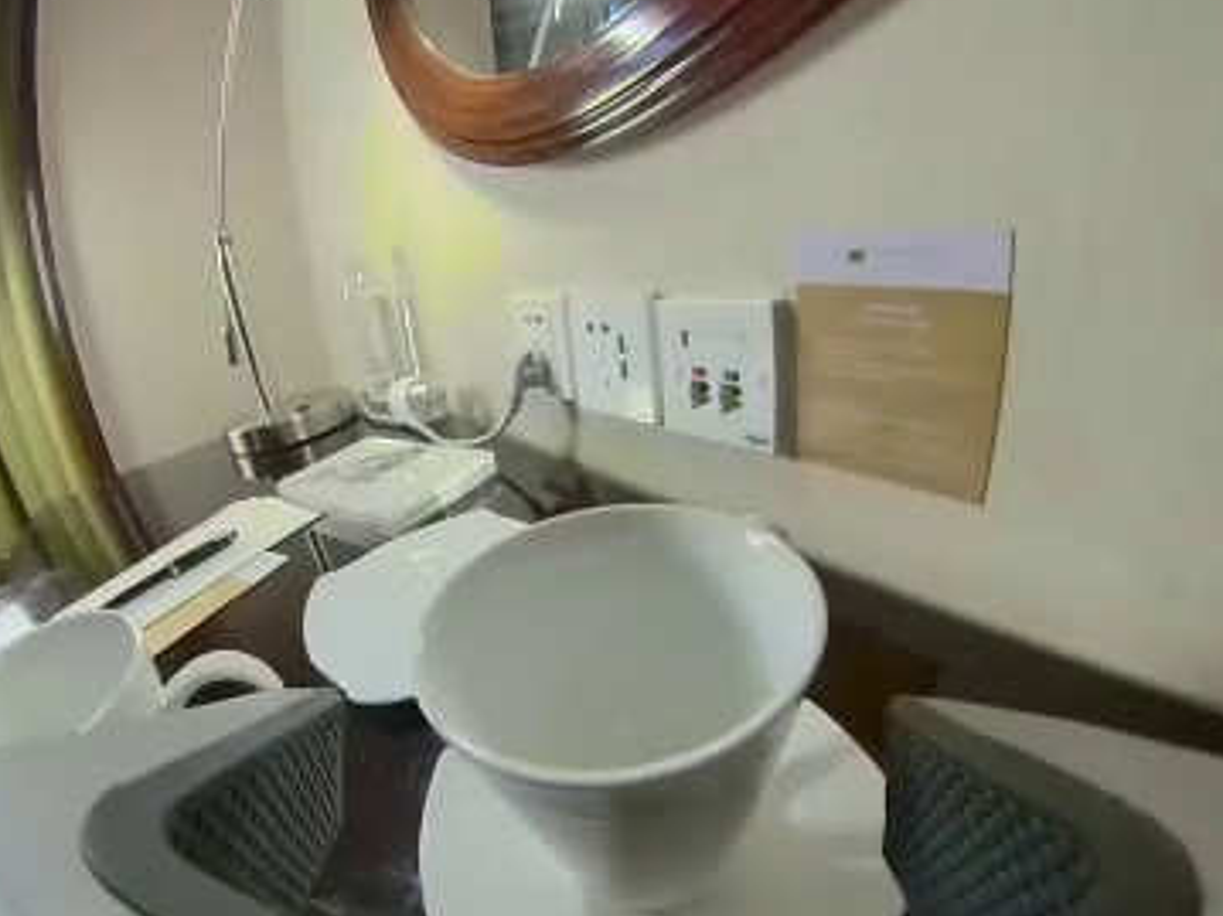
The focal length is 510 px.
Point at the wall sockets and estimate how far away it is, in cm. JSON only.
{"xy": [679, 369], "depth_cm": 31.6}
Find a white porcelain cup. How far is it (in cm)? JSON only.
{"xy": [614, 675], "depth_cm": 13.1}
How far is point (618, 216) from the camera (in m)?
0.32
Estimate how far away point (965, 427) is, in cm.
19.9
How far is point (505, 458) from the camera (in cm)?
47.1
